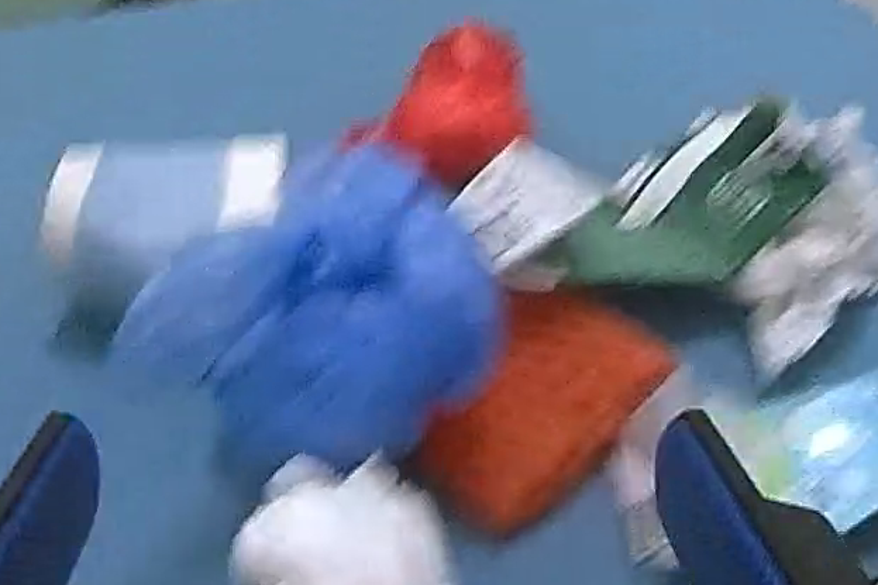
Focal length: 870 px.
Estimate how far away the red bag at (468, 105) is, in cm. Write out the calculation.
Real span ≈ 4.6 cm
Endpoints: (415, 66), (516, 140)
Span in the image = √((516 - 415)² + (140 - 66)²) = 125 px
Depth = focal length · real span / span in the image = 870 · 4.6 / 125 = 32.0 cm
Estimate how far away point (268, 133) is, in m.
0.370
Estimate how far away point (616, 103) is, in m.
0.373
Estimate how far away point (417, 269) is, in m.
0.190
